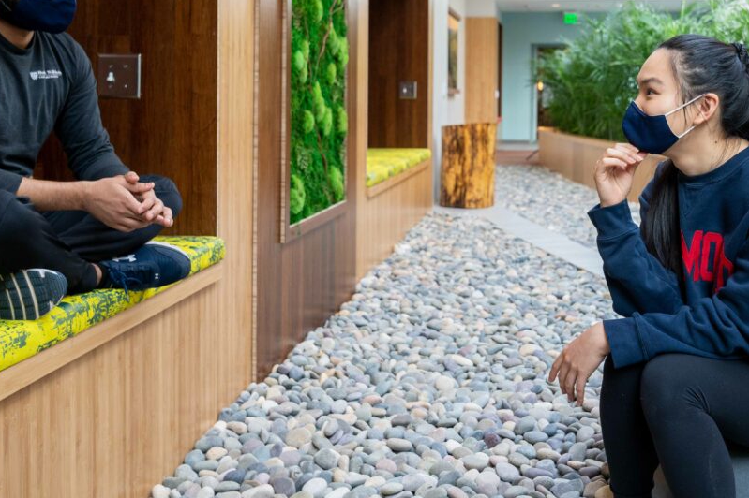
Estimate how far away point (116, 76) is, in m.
2.539
